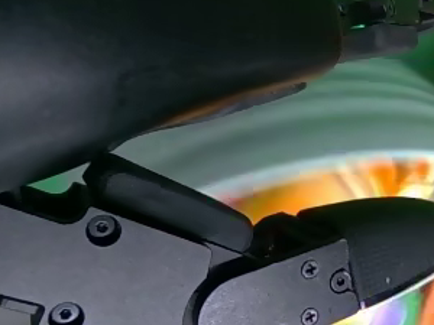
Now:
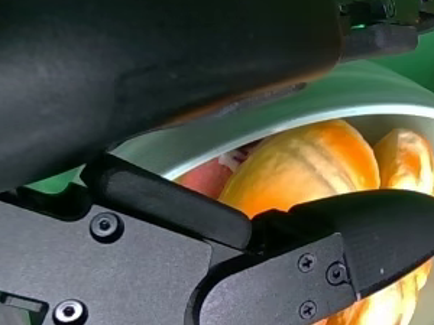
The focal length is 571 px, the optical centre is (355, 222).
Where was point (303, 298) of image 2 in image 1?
moved
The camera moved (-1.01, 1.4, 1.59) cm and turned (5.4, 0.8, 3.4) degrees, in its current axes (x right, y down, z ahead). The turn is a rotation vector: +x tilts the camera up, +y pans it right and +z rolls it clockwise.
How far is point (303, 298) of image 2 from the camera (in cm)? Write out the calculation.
Match in image 1: it moved, so can't triangulate
Depth by eye ≈ 12.6 cm
